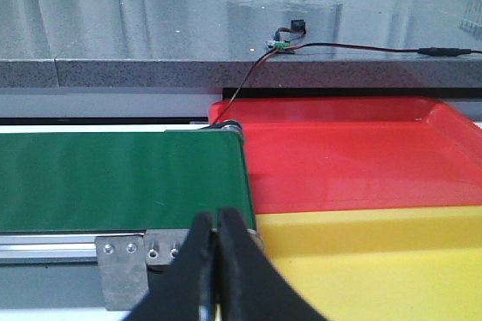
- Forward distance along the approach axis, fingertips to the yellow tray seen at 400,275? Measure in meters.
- 0.183 m
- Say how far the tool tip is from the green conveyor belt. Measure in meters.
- 0.272 m
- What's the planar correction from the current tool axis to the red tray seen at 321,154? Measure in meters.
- right 0.127 m; down 0.142 m
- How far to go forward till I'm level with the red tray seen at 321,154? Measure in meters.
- 0.378 m
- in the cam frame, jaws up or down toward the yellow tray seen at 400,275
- down
